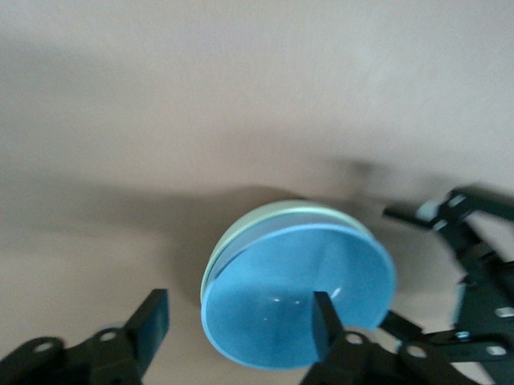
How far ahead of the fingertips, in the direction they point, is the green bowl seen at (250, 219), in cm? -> approximately 4.9 cm
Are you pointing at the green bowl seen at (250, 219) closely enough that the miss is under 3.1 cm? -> no
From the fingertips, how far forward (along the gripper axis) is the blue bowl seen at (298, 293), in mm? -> approximately 100 mm
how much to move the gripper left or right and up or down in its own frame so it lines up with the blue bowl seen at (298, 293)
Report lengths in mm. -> right: 43 mm, down: 30 mm
